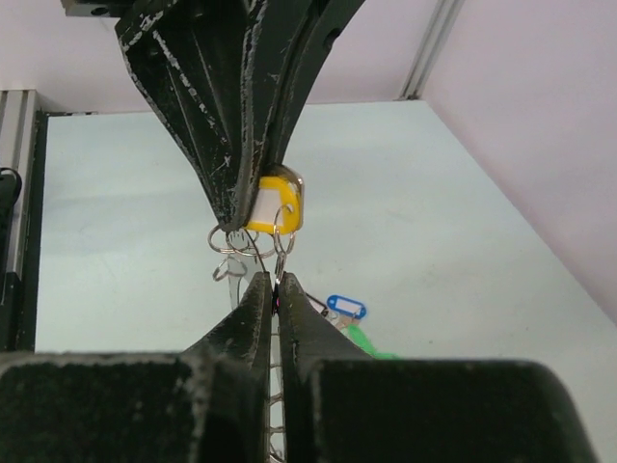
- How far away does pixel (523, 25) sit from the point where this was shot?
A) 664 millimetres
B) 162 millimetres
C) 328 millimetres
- A
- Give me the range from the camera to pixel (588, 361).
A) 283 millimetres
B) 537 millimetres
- B
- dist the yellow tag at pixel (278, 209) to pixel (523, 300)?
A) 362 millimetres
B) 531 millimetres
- B
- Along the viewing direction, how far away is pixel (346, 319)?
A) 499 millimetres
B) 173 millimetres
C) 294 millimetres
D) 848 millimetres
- A
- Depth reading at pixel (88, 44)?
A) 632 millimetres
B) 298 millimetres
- A
